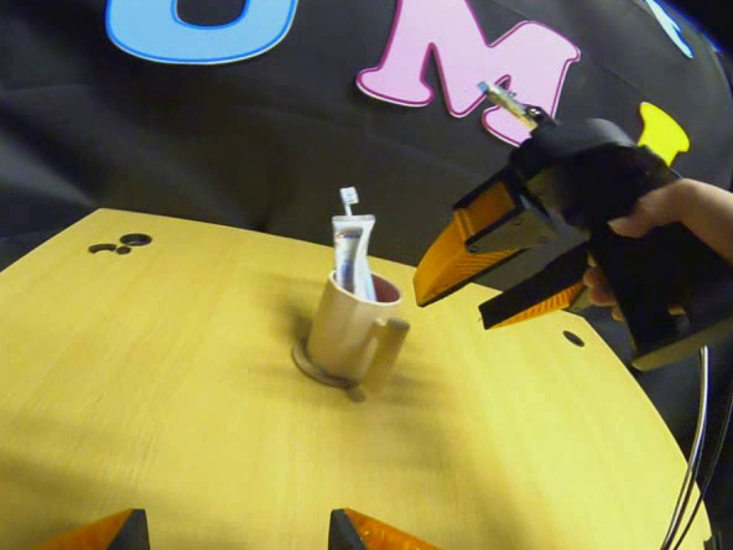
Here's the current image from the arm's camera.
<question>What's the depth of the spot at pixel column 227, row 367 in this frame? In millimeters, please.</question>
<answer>That's 350 mm.</answer>
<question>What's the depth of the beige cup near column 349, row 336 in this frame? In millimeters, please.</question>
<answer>That's 366 mm.</answer>
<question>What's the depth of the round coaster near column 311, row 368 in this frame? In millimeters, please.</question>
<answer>That's 386 mm.</answer>
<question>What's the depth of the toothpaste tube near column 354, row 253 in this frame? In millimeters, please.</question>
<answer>That's 367 mm.</answer>
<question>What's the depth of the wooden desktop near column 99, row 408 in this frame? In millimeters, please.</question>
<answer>That's 243 mm.</answer>
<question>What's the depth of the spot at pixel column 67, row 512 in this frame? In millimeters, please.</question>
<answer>That's 150 mm.</answer>
